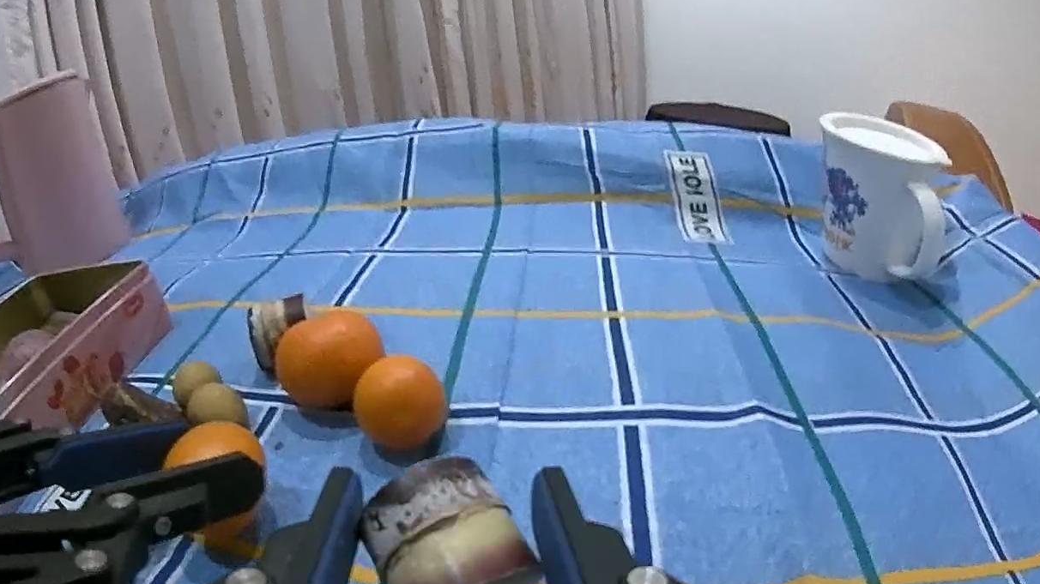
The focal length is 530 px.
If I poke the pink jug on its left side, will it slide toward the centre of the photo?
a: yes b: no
a
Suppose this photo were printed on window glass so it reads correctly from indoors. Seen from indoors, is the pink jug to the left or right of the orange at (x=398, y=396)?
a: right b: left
b
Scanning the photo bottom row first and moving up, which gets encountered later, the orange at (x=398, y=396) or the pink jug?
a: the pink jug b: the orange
a
